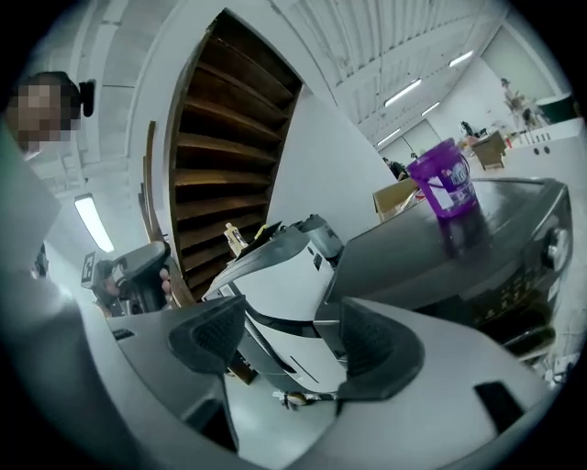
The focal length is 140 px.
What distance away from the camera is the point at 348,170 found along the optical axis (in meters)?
1.373

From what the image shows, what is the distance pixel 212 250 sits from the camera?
1.463m

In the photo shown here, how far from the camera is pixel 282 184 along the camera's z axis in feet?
5.600

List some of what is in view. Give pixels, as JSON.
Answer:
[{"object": "dial", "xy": [554, 249]}]

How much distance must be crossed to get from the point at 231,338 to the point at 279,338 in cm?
58.6

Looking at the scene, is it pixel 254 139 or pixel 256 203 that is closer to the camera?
pixel 254 139

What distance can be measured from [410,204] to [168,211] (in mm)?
1743

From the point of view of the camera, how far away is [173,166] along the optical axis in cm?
71.4

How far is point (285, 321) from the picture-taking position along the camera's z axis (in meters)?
0.494

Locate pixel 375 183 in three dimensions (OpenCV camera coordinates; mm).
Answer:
(882, -518, 1302)

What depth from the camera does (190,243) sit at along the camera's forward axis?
1.116m

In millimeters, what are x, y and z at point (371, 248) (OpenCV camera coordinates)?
(271, 57, 440)

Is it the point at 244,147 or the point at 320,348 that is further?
the point at 244,147

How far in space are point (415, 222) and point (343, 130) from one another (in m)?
1.438

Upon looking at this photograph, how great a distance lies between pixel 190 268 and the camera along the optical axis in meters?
1.197

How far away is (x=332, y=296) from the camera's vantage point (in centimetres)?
32.3

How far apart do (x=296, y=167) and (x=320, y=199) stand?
1.594 ft

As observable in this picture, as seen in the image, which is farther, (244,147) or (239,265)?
(244,147)
